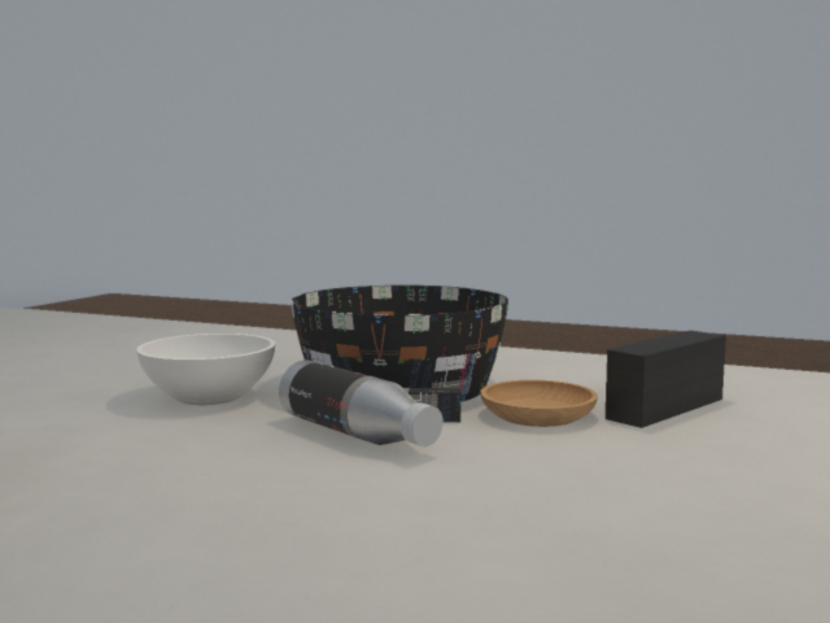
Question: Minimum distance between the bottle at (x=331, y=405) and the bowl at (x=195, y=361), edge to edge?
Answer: 50 millimeters

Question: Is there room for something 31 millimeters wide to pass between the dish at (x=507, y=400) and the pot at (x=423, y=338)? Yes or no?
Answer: No

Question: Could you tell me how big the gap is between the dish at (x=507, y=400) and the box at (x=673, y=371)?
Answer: 6 millimeters

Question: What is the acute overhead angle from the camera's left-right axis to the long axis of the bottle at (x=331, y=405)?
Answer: 47 degrees

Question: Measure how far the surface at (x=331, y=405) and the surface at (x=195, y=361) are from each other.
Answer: 144 millimeters

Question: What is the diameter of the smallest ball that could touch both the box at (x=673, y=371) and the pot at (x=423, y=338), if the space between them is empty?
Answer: 109 millimeters

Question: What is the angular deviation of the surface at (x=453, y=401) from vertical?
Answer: 0 degrees

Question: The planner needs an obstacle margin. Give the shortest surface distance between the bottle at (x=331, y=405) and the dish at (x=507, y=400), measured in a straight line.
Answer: 78 millimeters

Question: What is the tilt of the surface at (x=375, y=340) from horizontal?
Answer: 80 degrees

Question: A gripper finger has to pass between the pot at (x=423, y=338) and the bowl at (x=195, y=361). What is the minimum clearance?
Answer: 22 millimeters

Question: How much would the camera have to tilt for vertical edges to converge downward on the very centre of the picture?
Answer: 81 degrees

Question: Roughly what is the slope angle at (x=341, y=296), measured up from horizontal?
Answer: 84 degrees

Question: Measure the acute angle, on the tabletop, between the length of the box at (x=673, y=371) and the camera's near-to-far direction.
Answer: 47 degrees

